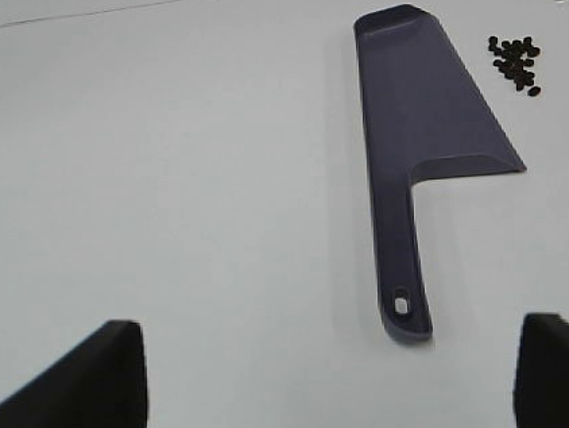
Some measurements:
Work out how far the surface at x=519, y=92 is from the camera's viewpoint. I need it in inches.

Looks like 20.5 inches.

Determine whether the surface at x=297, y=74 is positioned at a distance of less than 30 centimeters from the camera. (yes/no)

no

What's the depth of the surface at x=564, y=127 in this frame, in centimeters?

The depth is 49.1 centimeters.

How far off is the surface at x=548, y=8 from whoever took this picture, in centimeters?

It's roughly 58.8 centimeters from the lens.

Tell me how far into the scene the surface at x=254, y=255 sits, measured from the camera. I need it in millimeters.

Estimated at 446 millimeters.

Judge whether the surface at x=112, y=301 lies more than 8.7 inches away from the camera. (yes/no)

yes

